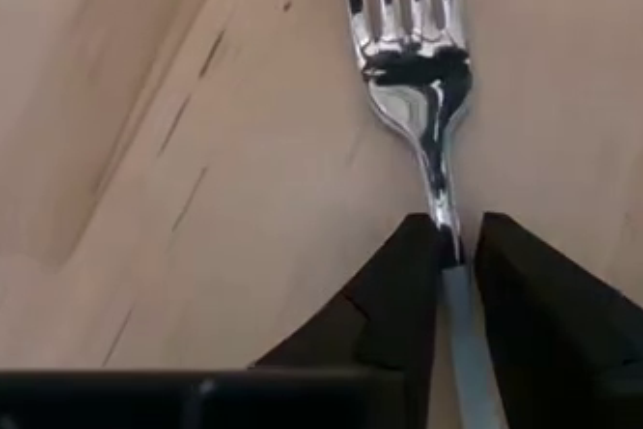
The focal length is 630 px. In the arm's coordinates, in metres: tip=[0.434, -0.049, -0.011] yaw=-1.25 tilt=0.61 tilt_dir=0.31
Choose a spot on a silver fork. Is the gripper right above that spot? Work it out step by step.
Silver fork: pixel (412, 58)
Going straight down, the gripper lands at: (464, 236)
Offset right in the picture ≈ -0.010 m
Offset up in the picture ≈ 0.028 m
Picture right, in the arm's axes = (cos(yaw), sin(yaw)) = (cos(-1.25), sin(-1.25)) = (0.315, -0.949)
Picture up, in the arm's axes = (-sin(yaw), cos(yaw)) = (0.949, 0.315)
Move = offset right × picture right + offset up × picture up = -0.010 × (0.315, -0.949) + 0.028 × (0.949, 0.315) = (0.023, 0.018) m
Goal = tip + move = (0.434, -0.049) + (0.023, 0.018) = (0.457, -0.031) m
Distance to move = √(0.023² + 0.018²) = 0.029 m
Lined up (within 0.02 m)? 0.029 ≥ 0.02, so no
